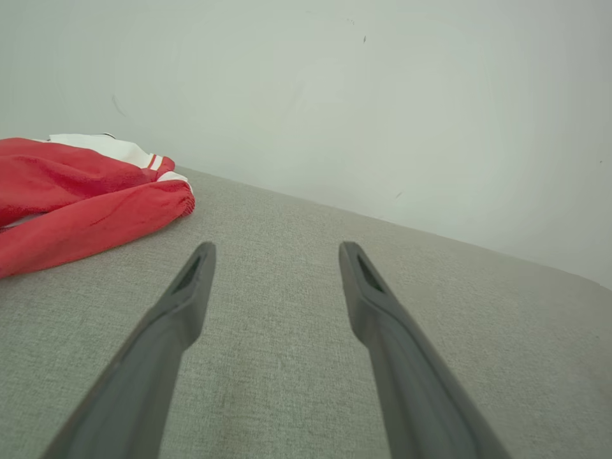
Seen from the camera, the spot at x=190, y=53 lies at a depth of 49.2 cm.
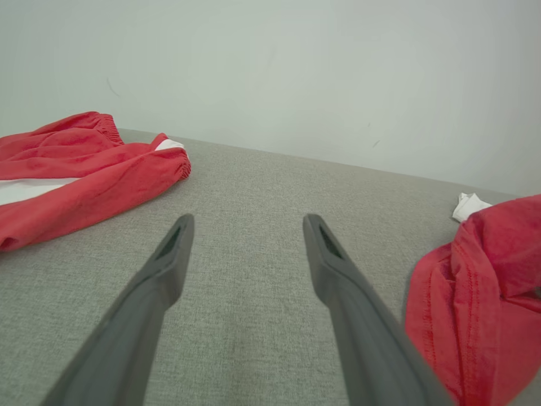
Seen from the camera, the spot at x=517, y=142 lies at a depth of 64.7 cm.
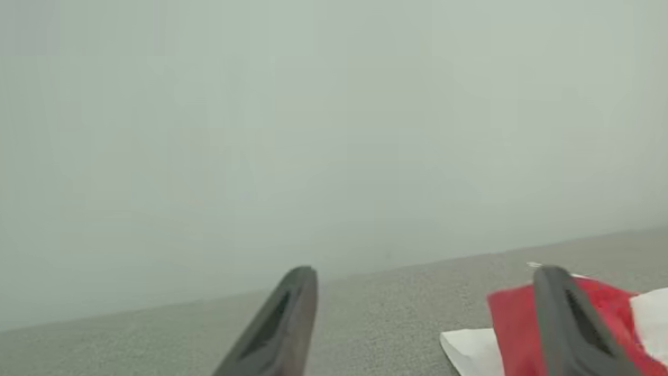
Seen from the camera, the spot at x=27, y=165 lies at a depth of 49.5 cm.
